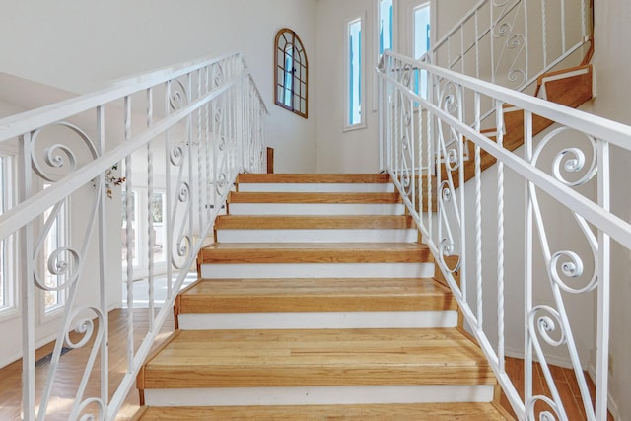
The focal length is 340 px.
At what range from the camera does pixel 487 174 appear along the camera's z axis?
7.09 feet

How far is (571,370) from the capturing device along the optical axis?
2.32 m

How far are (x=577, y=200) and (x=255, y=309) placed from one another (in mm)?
1104

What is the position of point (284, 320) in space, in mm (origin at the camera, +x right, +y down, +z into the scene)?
(-126, 449, 1368)

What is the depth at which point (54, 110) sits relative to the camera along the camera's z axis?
27.3 inches

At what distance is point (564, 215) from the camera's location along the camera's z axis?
7.02 ft

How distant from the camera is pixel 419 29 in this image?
4.29m

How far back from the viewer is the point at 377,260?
1.63 m

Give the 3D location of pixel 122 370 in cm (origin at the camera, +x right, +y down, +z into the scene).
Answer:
(-151, 125, 263)

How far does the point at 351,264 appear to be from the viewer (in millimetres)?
1638

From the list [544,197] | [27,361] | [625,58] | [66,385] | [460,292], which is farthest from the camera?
[66,385]

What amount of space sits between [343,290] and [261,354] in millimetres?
441

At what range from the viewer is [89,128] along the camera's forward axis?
368cm

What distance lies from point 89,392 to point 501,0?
5007 mm

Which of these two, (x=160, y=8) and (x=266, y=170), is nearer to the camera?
(x=160, y=8)

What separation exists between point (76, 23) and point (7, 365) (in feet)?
9.37

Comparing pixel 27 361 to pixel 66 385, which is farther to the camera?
pixel 66 385

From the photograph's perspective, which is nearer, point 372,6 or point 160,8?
point 160,8

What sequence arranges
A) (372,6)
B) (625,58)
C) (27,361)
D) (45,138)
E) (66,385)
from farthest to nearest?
(372,6), (45,138), (66,385), (625,58), (27,361)

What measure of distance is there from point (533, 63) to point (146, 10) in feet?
12.0

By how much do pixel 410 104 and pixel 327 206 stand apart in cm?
76

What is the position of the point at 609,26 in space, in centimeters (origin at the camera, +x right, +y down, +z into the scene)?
(159, -100, 182)

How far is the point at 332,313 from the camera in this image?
1.37m
